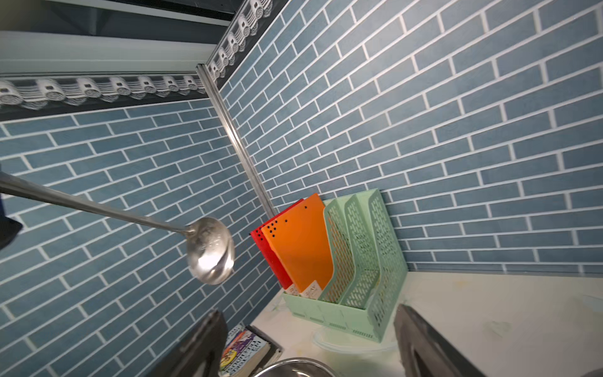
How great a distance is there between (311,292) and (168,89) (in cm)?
85.5

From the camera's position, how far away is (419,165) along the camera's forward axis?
0.564 metres

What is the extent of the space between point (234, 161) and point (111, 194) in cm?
42.6

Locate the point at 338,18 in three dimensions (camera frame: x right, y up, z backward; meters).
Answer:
(0.085, 0.415, -0.532)

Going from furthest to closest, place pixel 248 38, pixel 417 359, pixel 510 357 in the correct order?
1. pixel 248 38
2. pixel 510 357
3. pixel 417 359

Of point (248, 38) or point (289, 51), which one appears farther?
point (248, 38)

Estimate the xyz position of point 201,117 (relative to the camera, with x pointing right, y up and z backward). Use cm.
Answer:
(-42.3, 29.7, -87.1)

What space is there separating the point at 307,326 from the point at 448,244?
0.478m

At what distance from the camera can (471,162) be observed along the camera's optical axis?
1.615 ft

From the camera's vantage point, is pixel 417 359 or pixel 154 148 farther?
pixel 154 148

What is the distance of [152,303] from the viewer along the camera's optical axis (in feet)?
2.183

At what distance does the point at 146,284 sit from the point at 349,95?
32.10 inches

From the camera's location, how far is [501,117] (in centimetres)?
42.9

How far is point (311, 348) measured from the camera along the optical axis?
58.7cm

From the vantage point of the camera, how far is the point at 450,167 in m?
0.523

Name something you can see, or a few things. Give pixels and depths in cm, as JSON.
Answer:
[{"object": "book", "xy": [244, 349], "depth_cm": 63.6}]

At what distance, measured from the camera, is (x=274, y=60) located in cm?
69.3

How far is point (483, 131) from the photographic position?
456mm
